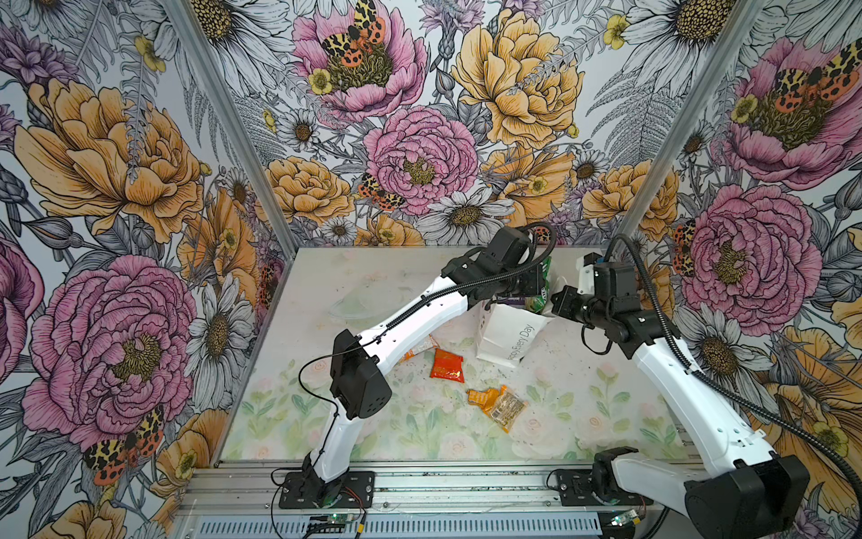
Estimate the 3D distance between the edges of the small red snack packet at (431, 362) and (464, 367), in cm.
9.2
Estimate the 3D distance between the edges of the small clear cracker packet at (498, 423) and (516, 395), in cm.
8.3
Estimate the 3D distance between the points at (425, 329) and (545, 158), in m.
0.725
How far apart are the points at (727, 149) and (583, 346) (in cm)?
60.9
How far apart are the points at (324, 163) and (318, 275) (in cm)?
36.6
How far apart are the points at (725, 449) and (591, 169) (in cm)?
84.3
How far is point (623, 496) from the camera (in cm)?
69.3
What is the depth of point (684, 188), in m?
0.939
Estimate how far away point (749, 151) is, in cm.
75.0
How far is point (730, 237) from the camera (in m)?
0.796
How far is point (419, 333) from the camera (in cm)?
53.2
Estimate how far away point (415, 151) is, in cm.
98.8
